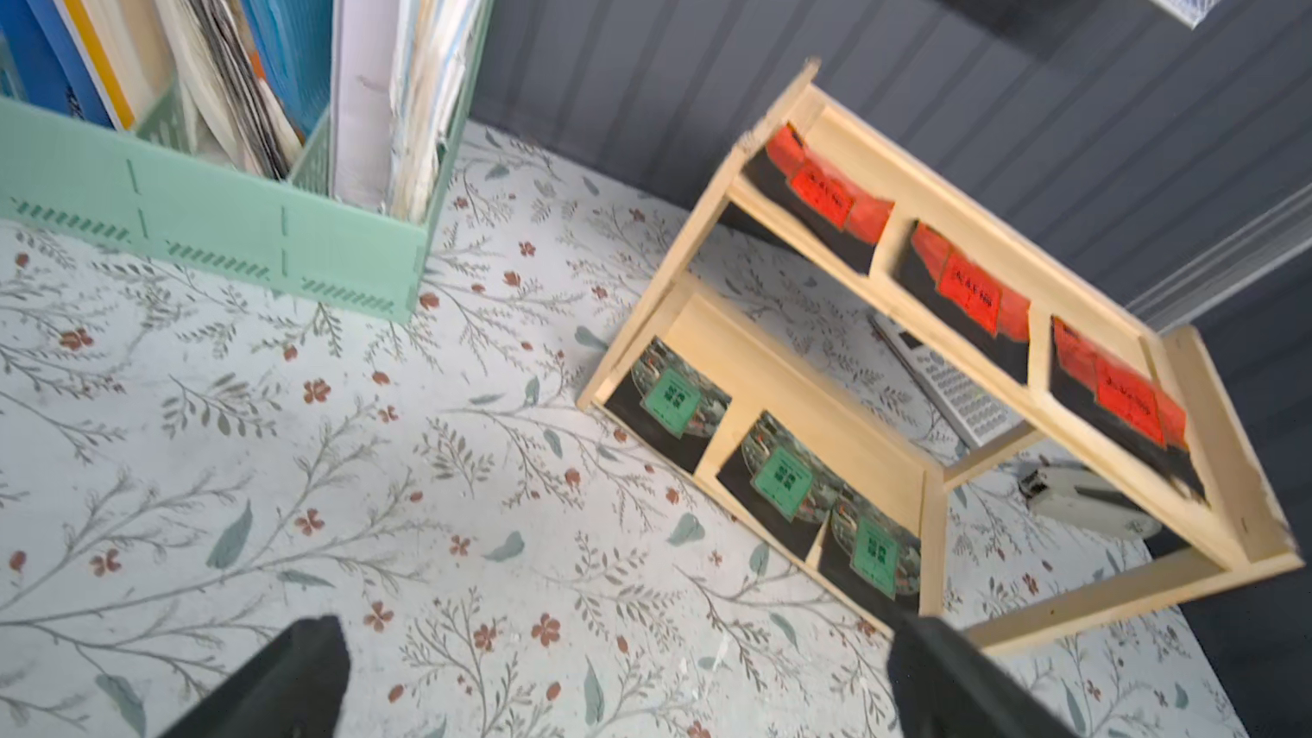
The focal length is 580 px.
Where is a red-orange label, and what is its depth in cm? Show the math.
Position in the image: (970, 287)
Edge pixels: (944, 268), (999, 312)
Apparent size = sqrt((999 - 944)^2 + (312 - 268)^2) = 70 px
True size ≈ 3.7 cm
Distance = focal length * true size / apparent size = 580 * 3.7 / 70 = 30.7 cm
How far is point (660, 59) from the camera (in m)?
0.582
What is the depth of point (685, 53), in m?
0.577
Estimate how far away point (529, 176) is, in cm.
58.7
